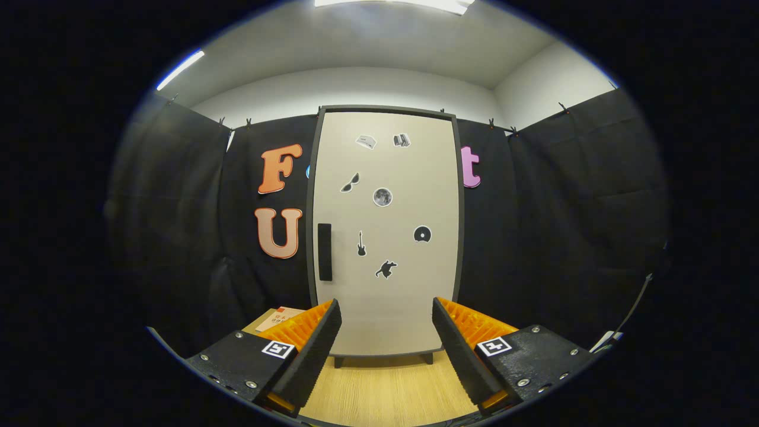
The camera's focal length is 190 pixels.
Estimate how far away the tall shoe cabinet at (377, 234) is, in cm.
44.1
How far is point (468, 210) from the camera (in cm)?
91.3
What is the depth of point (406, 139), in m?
0.430
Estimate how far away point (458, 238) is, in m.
0.443
